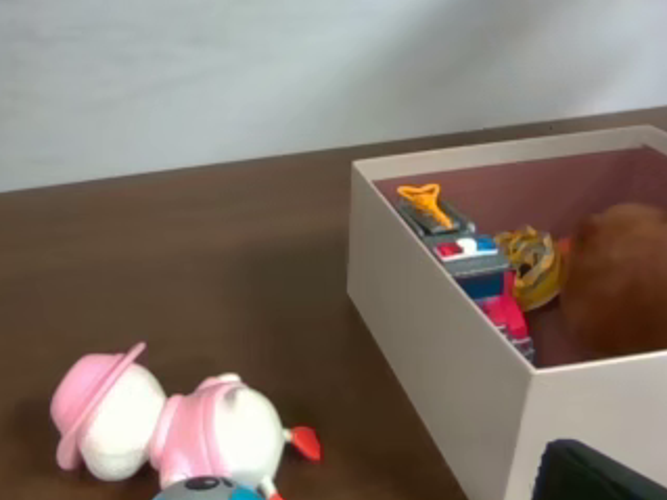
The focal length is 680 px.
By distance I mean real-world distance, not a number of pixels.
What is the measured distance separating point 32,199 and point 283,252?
240 mm

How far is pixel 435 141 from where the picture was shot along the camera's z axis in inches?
26.88

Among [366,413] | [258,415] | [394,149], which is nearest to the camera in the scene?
[258,415]

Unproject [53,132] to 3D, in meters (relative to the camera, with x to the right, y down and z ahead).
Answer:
(-0.247, -0.104, 0.568)

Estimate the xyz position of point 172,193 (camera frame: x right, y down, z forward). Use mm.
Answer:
(-141, -49, 579)

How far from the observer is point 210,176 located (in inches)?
24.01

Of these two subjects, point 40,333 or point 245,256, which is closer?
point 40,333

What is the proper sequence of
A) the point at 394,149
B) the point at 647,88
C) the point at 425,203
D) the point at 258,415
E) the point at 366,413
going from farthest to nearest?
the point at 647,88 > the point at 394,149 > the point at 425,203 > the point at 366,413 > the point at 258,415

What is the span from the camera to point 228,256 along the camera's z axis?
488 mm

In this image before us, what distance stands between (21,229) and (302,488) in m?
0.338

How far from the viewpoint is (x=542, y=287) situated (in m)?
0.413

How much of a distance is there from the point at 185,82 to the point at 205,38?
0.042 metres

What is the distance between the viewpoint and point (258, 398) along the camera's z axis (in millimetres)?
296

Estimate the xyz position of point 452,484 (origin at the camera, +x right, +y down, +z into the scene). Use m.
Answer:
(0.052, 0.104, 0.317)

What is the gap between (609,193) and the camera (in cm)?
46.2

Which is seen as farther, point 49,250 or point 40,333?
point 49,250

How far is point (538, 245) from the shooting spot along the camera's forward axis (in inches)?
16.50

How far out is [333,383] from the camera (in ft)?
1.221

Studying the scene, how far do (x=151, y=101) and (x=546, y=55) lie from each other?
38.6 cm

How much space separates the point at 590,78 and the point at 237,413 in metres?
0.582

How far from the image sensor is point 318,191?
0.585 metres

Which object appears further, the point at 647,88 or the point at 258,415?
the point at 647,88

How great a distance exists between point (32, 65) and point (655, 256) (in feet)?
1.544
